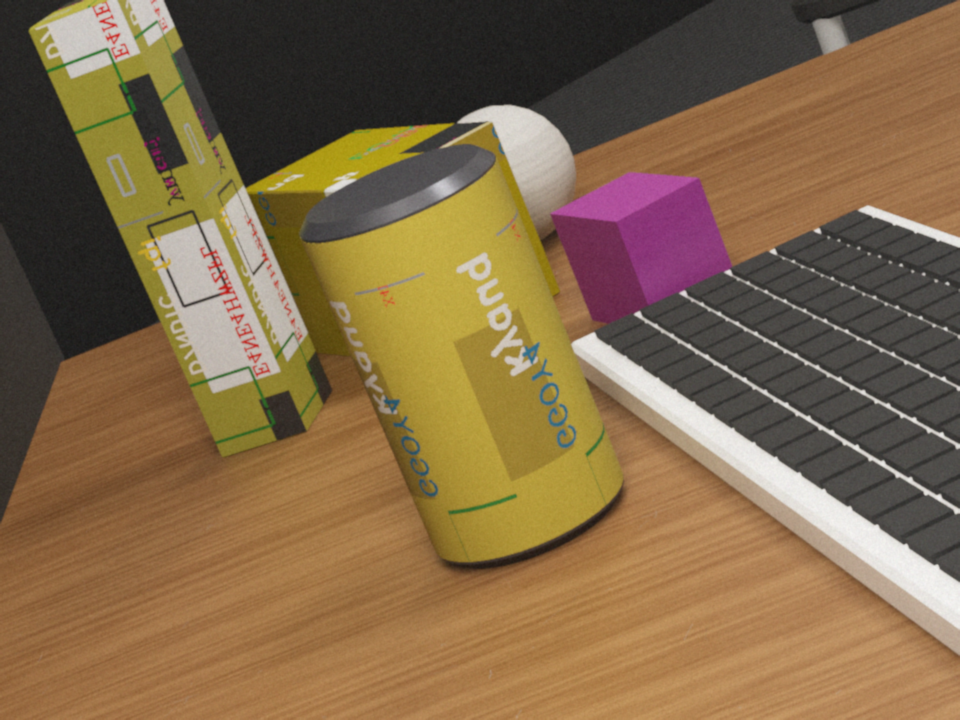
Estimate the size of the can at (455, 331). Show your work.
Real size ≈ 13.2 cm
Endpoints: (385, 167), (549, 550)
Size in pixels = √((549 − 385)² + (550 − 167)²) = 417 px
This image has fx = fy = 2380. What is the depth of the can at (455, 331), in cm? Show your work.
Depth = focal length × real size / size in pixels = 2380 × 13.2 / 417 = 75.3 cm
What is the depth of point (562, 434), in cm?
74.0
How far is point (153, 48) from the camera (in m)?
0.93
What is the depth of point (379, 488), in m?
0.87
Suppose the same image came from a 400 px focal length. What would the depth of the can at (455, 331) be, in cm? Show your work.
Depth = focal length × real size / size in pixels = 400 × 13.2 / 417 = 12.7 cm
